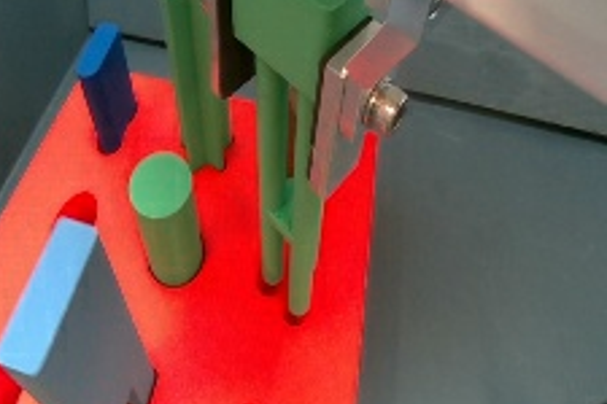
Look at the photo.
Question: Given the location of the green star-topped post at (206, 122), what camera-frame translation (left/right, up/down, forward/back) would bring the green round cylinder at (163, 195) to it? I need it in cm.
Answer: right 1.6, then up 3.5, then forward 5.0

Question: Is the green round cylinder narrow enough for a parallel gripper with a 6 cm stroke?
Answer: Yes

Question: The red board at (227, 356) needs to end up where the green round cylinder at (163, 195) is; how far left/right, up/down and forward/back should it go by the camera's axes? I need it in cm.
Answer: left 3.2, then up 6.5, then back 1.3

